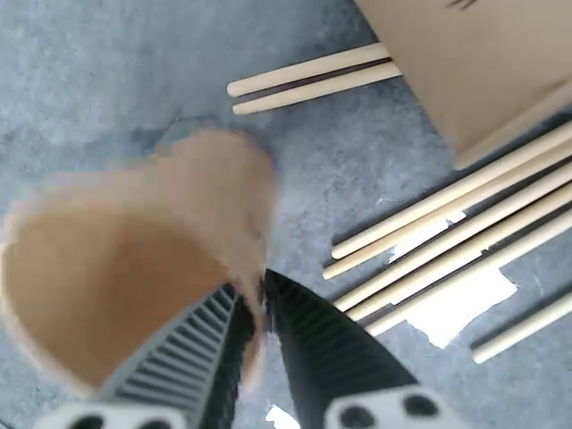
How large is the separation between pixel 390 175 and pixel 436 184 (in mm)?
19

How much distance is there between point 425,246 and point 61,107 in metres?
0.182

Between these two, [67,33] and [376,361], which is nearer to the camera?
[376,361]

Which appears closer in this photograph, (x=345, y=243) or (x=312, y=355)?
(x=312, y=355)

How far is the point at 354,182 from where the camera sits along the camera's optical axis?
174 millimetres

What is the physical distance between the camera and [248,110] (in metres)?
0.174

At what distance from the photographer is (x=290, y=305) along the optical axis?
0.115 m

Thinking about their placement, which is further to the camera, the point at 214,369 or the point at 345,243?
the point at 345,243

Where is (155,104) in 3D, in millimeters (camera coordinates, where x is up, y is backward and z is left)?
(51, -183, 58)

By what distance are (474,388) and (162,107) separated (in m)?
0.194

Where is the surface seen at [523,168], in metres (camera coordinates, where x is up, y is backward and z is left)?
(0.018, -0.156, -0.092)

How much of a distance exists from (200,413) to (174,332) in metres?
0.027

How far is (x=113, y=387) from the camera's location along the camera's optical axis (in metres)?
0.081

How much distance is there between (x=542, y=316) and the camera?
17.3 cm

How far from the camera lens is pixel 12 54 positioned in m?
0.192

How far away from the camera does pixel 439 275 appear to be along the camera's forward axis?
0.176 metres

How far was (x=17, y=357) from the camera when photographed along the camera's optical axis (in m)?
0.256

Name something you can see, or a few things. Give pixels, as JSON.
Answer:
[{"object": "held cup", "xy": [107, 267]}]
